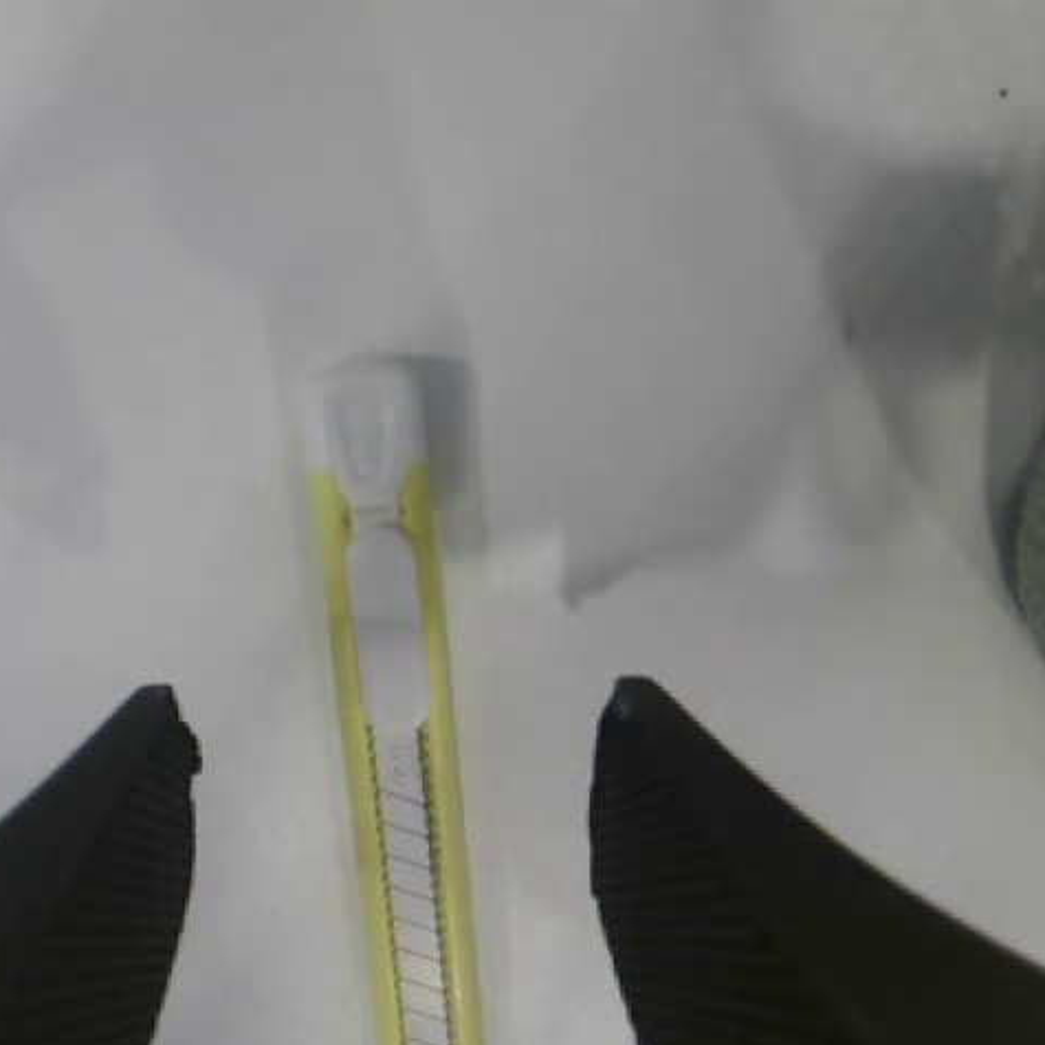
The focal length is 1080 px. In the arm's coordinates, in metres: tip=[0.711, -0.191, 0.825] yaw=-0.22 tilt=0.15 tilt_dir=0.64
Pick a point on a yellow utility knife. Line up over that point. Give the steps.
Yellow utility knife: pixel (394, 729)
Spot straight below the gripper: (373, 648)
Error right in the picture ≈ 0.003 m
Error up in the picture ≈ -0.012 m
Picture right, in the arm's axes = (cos(yaw), sin(yaw)) = (cos(-0.22), sin(-0.22)) = (0.976, -0.218)
Picture up, in the arm's axes = (-sin(yaw), cos(yaw)) = (0.218, 0.976)
Move = error right × picture right + error up × picture up = 0.003 × (0.976, -0.218) + (-0.012) × (0.218, 0.976) = (0.000, -0.012) m
Goal = tip + move = (0.711, -0.191) + (0.000, -0.012) = (0.711, -0.203) m
Length of the move = √(0.000² + (-0.012)²) = 0.012 m
Lined up before moving (within 0.02 m)? 0.012 < 0.02, so yes
